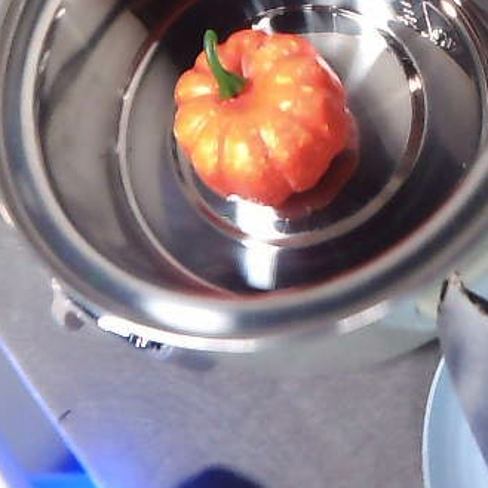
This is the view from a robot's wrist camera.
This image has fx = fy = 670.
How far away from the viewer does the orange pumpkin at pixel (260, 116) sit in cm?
Roughly 28.1 centimeters.
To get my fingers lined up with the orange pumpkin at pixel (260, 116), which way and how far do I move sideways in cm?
2.3 centimeters to the right.
